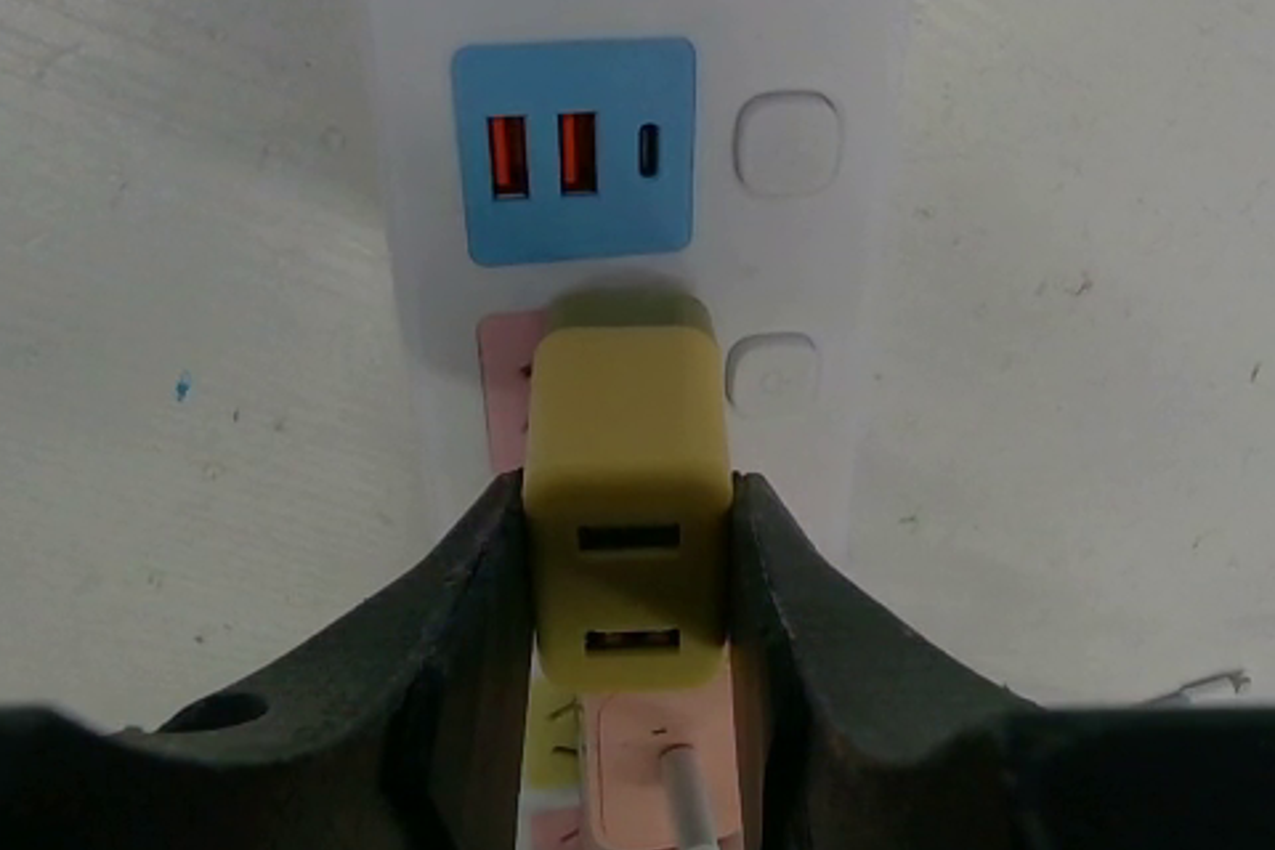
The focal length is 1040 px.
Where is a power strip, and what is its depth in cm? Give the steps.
Pixel: (636, 86)
Opposite edges: (381, 155), (881, 200)
Apparent size = √((881 − 381)² + (200 − 155)²) = 502 px
True size ≈ 7.3 cm
Depth = focal length × true size / apparent size = 1040 × 7.3 / 502 = 15.1 cm
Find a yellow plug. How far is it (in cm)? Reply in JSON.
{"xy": [630, 476], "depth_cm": 12.8}
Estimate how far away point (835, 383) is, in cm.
17.5
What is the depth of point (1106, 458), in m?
0.25
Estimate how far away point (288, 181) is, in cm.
17.4
